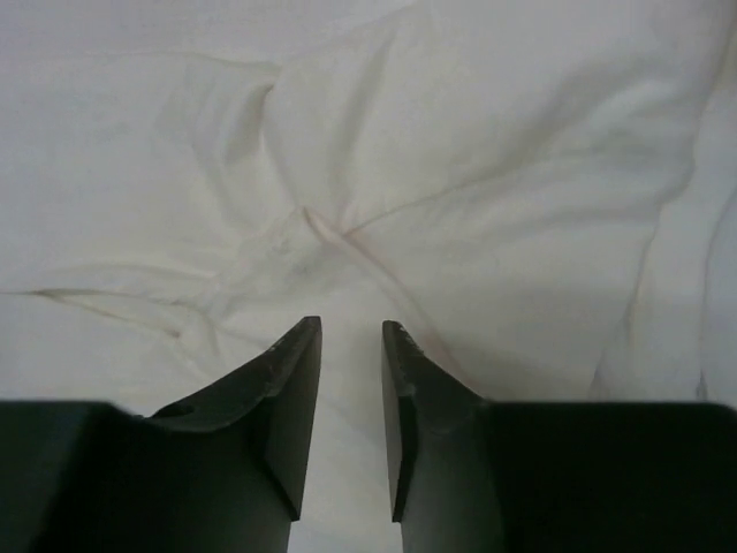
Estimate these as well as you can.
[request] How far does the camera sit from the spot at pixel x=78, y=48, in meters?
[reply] approx. 0.263 meters
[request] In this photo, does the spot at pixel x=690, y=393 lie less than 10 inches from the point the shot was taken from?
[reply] yep
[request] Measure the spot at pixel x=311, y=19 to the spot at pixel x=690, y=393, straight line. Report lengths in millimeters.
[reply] approx. 229 millimeters
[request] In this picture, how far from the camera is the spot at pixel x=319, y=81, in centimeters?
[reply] approx. 18.3 centimeters
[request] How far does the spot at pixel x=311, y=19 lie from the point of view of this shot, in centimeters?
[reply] approx. 21.0 centimeters
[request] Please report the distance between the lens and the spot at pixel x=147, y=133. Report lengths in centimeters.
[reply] approx. 24.7 centimeters
